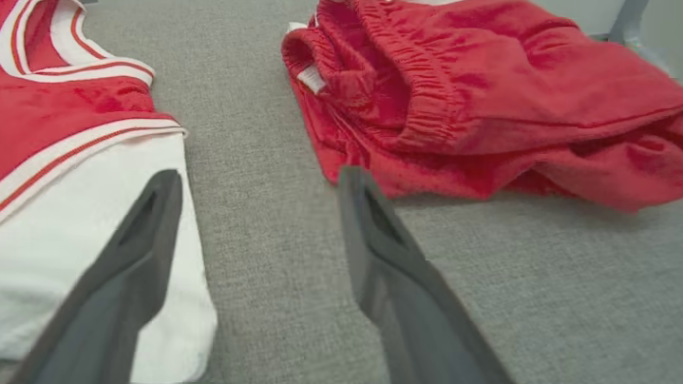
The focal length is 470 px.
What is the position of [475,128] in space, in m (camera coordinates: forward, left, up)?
(0.198, -0.052, 0.025)

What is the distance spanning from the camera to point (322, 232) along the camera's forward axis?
0.20 meters

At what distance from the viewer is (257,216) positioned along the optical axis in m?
0.20

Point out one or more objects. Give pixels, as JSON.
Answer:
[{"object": "white sleeve", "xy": [64, 279]}]

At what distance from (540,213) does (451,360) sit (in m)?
0.17

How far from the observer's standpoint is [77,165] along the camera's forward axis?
0.607 feet

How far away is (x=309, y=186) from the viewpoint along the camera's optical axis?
220 millimetres

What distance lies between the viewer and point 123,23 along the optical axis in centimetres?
32.2

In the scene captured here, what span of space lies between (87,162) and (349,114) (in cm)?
12.5

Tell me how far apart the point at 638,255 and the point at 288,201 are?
14.5cm

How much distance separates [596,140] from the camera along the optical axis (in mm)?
209

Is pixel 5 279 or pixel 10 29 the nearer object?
pixel 5 279

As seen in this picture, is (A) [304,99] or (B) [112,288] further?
(A) [304,99]

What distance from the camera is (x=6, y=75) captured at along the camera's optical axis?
240 mm

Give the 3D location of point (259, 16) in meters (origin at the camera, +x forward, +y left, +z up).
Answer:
(0.338, 0.060, 0.132)

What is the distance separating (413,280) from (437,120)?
0.13 metres

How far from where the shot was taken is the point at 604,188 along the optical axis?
0.683 ft

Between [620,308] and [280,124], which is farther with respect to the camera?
[280,124]
